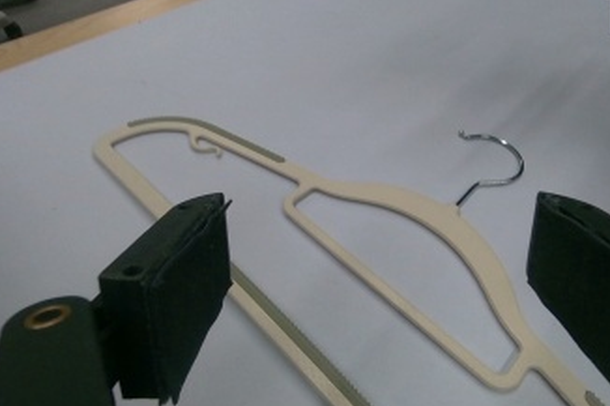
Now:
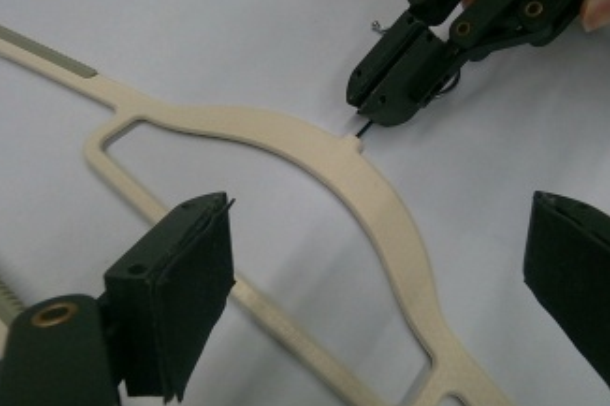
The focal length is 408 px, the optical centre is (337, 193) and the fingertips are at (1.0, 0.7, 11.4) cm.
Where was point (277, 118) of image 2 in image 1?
[402, 191]
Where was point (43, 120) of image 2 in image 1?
[255, 188]
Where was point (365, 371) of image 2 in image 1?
[475, 349]
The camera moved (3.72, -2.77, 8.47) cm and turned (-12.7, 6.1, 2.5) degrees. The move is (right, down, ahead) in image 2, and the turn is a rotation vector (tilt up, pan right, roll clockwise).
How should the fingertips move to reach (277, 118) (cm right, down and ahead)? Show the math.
Same point in image 1: (402, 191)
Lens distortion: small
Without the rotation = (402, 191) rotated by (12.7, -6.1, -2.5) degrees = (357, 97)
Shift in x = 357 - 277 = 80 px
Pixels from centre = 357 - 337 = 20 px
Depth = (focal length * move right - pixels from centre * move ahead) / shift = (408 * 3.72 - 20 * 8.47) / 80 = (1517.76 - 169.4) / 80 = 1348.36 / 80 = 16.9 cm
Right of the camera = (x - centre x) * depth / focal length = (277 - 337) * 16.9 / 408 = -2.5 cm
Down from the camera = (y - centre y) * depth / focal length = (118 - 193) * 16.9 / 408 = -3.1 cm
From the fingertips = (right, down, depth) - fingertips = (-2.5, -3.1, 16.9) - (1.0, 0.7, 11.4) = (-3.5, -3.8, 5.5) cm
Between the fingers? no
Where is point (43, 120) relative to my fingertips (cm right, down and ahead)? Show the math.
Same point in image 1: (255, 188)
Lens distortion: small
Without the rotation = (255, 188) rotated by (12.7, -6.1, -2.5) degrees = (203, 99)
Shift in x = 203 - 43 = 160 px
Pixels from centre = 203 - 337 = -134 px
Depth = (focal length * move right - pixels from centre * move ahead) / shift = (408 * 3.72 - (-134) * 8.47) / 160 = (1517.76 - (-1134.98)) / 160 = 2652.74 / 160 = 16.6 cm
Right of the camera = (x - centre x) * depth / focal length = (43 - 337) * 16.6 / 408 = -12.0 cm
Down from the camera = (y - centre y) * depth / focal length = (120 - 193) * 16.6 / 408 = -3.0 cm
From the fingertips = (right, down, depth) - fingertips = (-12.0, -3.0, 16.6) - (1.0, 0.7, 11.4) = (-13.0, -3.7, 5.2) cm
Between the fingers? no
